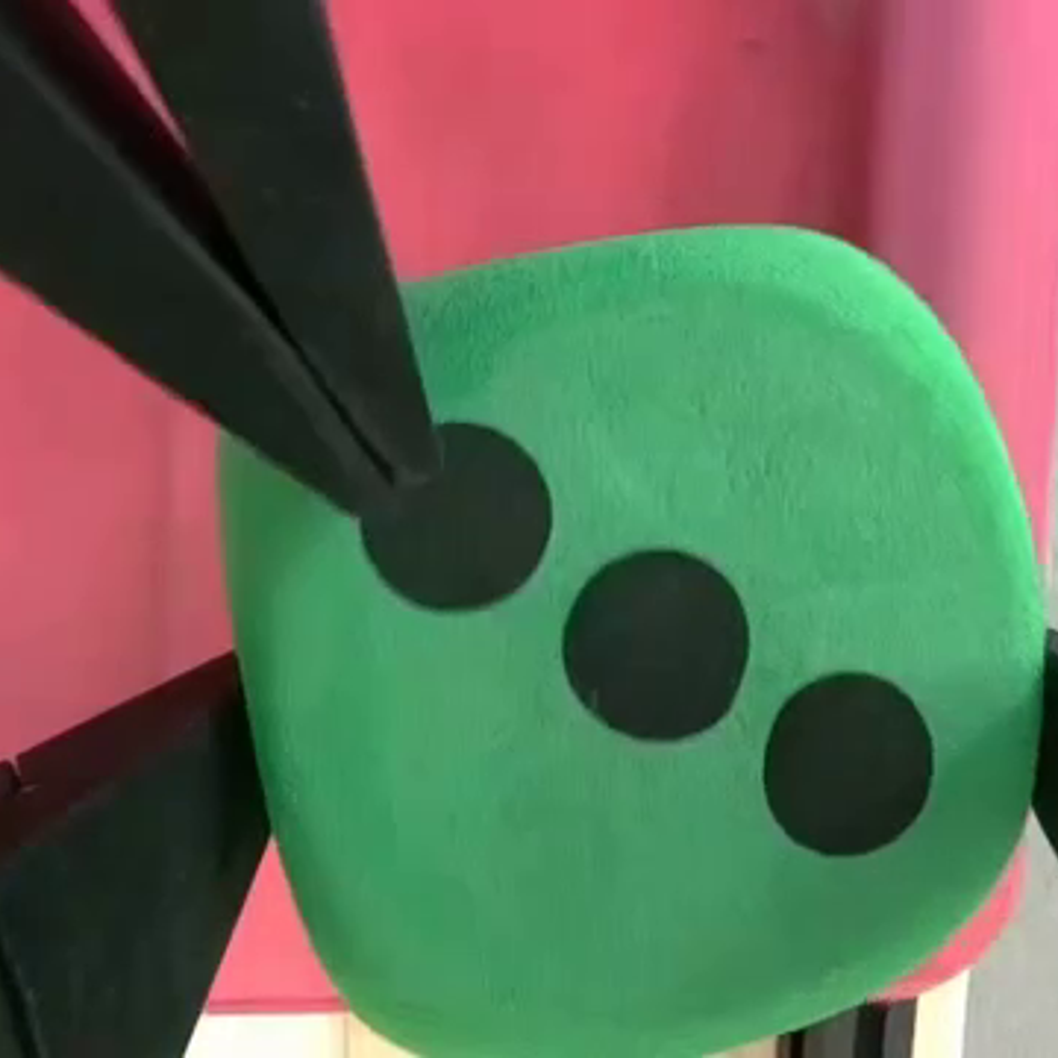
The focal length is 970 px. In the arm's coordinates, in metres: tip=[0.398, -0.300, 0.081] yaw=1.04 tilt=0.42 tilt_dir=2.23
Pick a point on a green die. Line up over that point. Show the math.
Green die: at (645, 648)
Going straight down, the gripper lands at: (675, 688)
Error right in the picture: about -0.008 m
Error up in the picture: about 0.007 m
Picture right, in the arm's axes = (cos(yaw), sin(yaw)) = (cos(1.04), sin(1.04)) = (0.506, 0.862)
Picture up, in the arm's axes = (-sin(yaw), cos(yaw)) = (-0.862, 0.506)
Move = error right * picture right + error up * picture up = -0.008 * (0.506, 0.862) + 0.007 * (-0.862, 0.506) = (-0.010, -0.003) m
Target = tip + move = (0.398, -0.300) + (-0.010, -0.003) = (0.388, -0.303) m
Length of the move = sqrt((-0.010)^2 + (-0.003)^2) = 0.010 m
Already lined up (within 0.02 m)? 0.010 < 0.02, so yes
